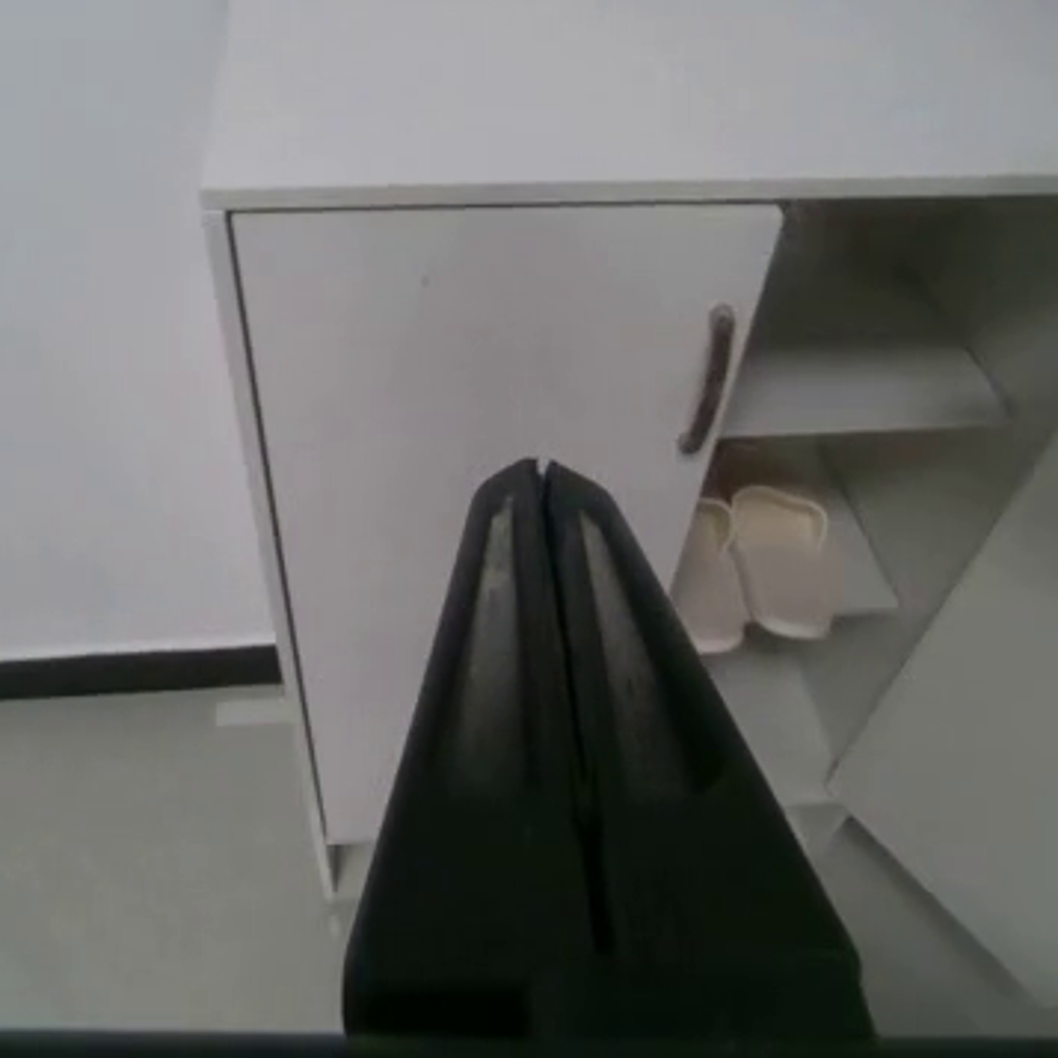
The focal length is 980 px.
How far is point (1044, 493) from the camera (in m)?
0.595
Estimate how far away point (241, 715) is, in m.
1.072
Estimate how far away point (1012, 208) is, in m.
0.627
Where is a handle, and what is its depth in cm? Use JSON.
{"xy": [691, 440], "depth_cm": 49.7}
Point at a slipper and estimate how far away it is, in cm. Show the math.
Pixel: (777, 514)
Edge pixels: (740, 566), (823, 560)
Size in pixels = √((823 − 740)² + (566 − 560)²) = 83 px
Real size ≈ 7.2 cm
Depth = focal length × real size ÷ size in pixels = 980 × 7.2 ÷ 83 = 85.0 cm
